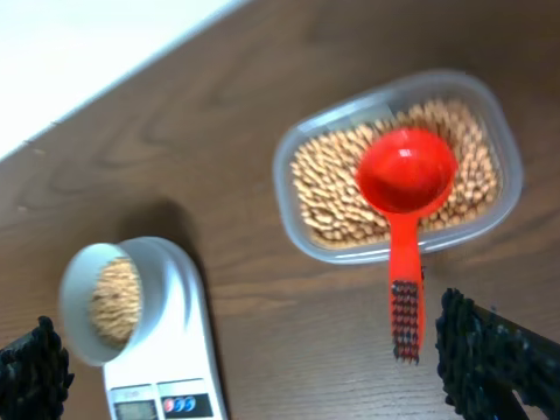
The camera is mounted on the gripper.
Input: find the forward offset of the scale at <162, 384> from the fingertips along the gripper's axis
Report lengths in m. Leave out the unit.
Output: 0.216
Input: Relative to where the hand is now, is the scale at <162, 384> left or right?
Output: left
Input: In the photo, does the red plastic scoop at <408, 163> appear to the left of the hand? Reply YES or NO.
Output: NO
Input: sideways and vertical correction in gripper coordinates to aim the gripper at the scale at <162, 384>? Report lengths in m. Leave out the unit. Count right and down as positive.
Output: -0.082, 0.268
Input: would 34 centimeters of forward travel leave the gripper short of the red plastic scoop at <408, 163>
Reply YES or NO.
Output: NO
